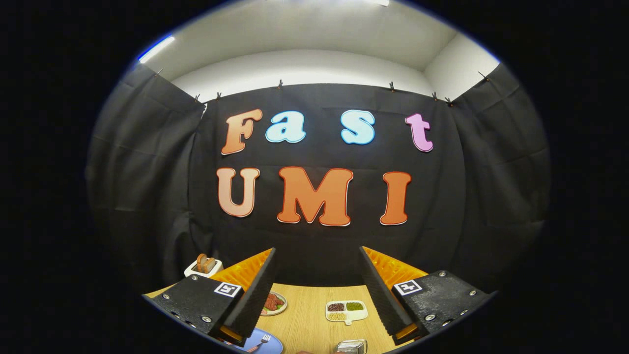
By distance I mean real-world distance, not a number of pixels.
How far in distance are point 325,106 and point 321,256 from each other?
2.915 ft

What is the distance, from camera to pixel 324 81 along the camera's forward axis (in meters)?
0.852

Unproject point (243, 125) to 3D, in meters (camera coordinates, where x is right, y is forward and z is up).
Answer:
(-0.434, 0.808, 0.389)

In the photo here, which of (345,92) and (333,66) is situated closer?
(345,92)

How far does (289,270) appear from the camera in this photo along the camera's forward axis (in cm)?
74.6

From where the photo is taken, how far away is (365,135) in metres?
0.743

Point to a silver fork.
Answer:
(264, 339)

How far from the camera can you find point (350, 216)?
729 millimetres

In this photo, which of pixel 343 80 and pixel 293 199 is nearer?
pixel 293 199

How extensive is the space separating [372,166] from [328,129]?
0.303 m

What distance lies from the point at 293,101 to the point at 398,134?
0.607 meters

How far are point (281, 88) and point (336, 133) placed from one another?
0.502 m

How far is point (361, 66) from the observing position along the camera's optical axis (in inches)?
33.73

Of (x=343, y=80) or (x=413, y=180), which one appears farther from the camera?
(x=343, y=80)

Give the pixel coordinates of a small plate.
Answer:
[281,307]

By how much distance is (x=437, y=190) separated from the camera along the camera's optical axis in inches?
27.70

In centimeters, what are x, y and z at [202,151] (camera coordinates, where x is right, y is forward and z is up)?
(-72.3, 80.2, 22.9)

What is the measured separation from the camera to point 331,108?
30.05 inches

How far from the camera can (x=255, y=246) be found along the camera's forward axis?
770 mm
